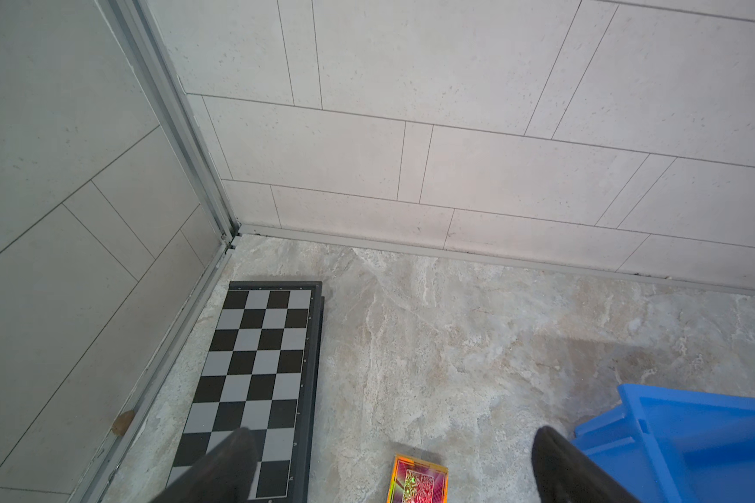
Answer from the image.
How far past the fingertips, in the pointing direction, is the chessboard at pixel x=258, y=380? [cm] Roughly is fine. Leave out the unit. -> 17
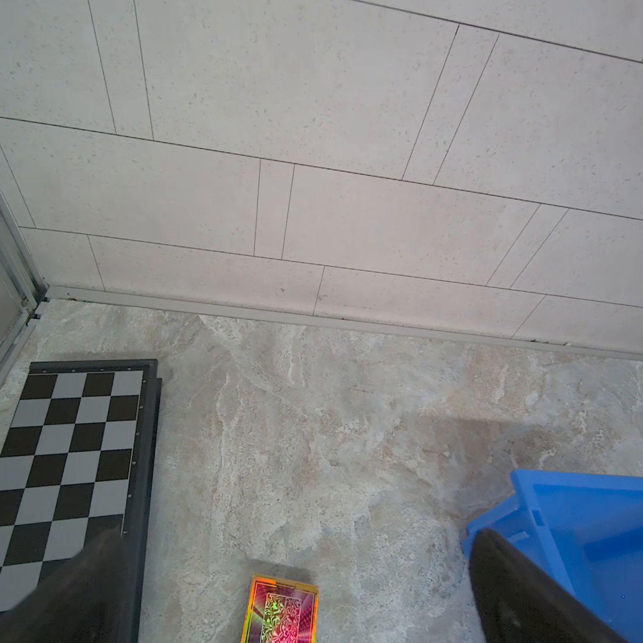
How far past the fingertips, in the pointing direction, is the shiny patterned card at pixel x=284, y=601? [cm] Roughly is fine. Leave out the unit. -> 11
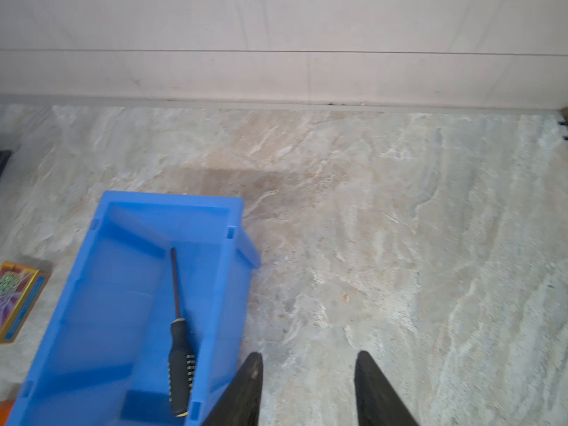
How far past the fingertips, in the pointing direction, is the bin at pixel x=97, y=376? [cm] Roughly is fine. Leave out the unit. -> 9
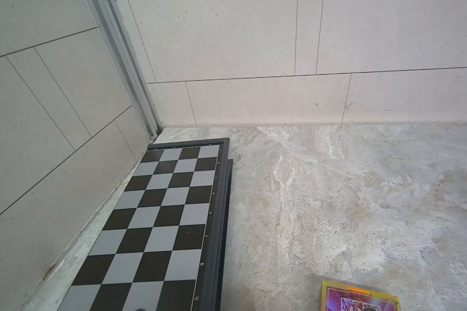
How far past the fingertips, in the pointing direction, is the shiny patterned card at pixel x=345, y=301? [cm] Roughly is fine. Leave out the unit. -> 5
